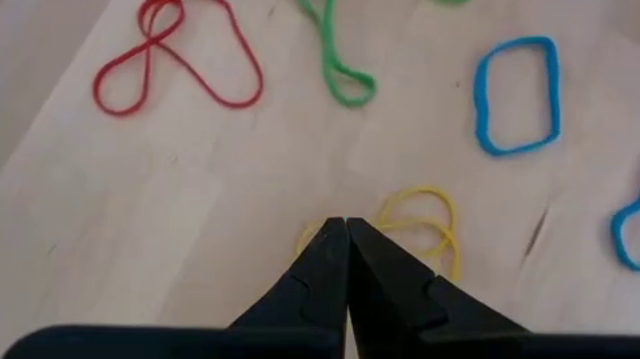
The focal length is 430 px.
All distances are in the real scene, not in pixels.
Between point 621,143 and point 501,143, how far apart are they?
6.5cm

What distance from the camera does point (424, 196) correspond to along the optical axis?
0.688ft

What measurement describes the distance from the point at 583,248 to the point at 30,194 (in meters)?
0.259

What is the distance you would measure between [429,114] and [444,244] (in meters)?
0.064

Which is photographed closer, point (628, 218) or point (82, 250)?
point (82, 250)

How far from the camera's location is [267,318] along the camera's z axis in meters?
0.060

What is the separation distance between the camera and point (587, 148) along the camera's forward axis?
0.226 m

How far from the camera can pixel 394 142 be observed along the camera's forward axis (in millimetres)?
212

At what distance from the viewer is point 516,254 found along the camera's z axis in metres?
0.211

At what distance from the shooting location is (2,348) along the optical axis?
0.569 feet

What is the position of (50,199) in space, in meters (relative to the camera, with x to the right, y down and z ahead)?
(-0.121, 0.009, 0.185)

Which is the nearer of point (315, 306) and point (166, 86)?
point (315, 306)

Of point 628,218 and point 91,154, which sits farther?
point 628,218

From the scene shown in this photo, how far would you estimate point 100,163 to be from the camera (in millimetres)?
191

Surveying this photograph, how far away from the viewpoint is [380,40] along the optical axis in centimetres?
22.0

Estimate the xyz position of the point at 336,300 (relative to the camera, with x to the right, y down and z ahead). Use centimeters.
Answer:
(0.2, 1.8, 6.6)

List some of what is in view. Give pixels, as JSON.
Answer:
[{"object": "yellow band", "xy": [421, 218]}]

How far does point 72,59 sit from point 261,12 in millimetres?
94
